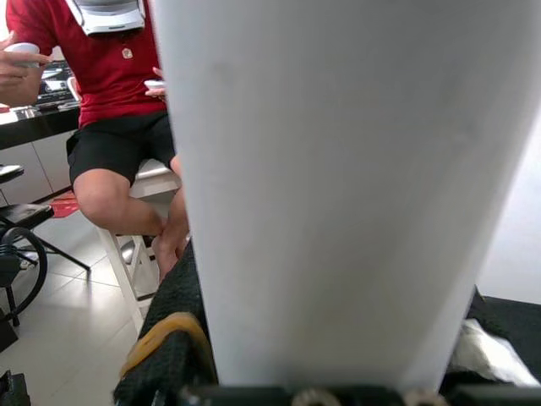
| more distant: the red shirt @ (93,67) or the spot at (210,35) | red shirt @ (93,67) |
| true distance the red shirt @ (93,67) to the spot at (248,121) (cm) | 108 |
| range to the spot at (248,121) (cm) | 5 |
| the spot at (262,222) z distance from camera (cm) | 6 |
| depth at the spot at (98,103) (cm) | 99 |
